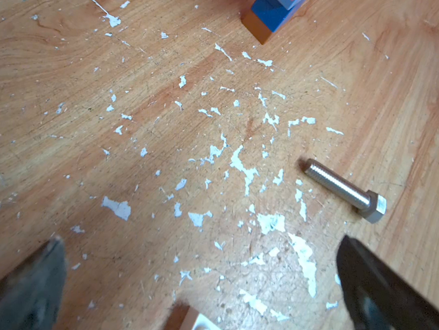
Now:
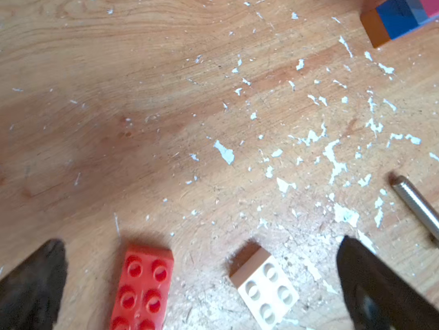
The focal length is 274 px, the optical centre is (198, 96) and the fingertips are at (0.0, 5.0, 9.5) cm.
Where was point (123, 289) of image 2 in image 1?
out of view
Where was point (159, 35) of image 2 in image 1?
[1, 95]
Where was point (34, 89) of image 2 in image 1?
out of view
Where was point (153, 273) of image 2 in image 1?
out of view
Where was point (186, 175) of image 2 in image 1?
[72, 258]
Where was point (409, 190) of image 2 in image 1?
[320, 171]
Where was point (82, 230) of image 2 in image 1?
out of view
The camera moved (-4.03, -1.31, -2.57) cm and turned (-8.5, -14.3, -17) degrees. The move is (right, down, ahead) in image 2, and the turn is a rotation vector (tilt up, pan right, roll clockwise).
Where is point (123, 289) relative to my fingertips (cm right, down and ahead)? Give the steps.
Match in image 1: out of view, so can't triangulate
Depth ≈ 17.1 cm
Right of the camera ≈ -4.7 cm
Down from the camera ≈ 11.3 cm
From the fingertips = (right, down, depth) - fingertips = (-4.7, 11.3, 17.1) - (0.0, 5.0, 9.5) = (-4.7, 6.3, 7.6) cm
Would the fingertips close on that exact spot? no
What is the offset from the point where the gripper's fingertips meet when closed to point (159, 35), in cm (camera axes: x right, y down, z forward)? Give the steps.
Match in image 1: (1, 95)
Lens distortion: small
Corrected for the turn = (1, 95) rotated by (8.5, 14.3, 17) degrees = (100, 15)
Parallax in x = 100 - 159 = -59 px
Pixels from centre = 100 - 198 = -98 px
Depth = (focal length · move right - pixels from centre · move ahead) / parallax = (274 · (-4.03) - (-98) · (-2.57)) / (-59) = (-1104.22 - 251.86) / (-59) = -1356.08 / (-59) = 23.0 cm
Right of the camera ≈ -3.2 cm
Down from the camera ≈ -4.7 cm
From the fingertips = (right, down, depth) - fingertips = (-3.2, -4.7, 23.0) - (0.0, 5.0, 9.5) = (-3.2, -9.7, 13.5) cm
Would the fingertips close on that exact spot? no
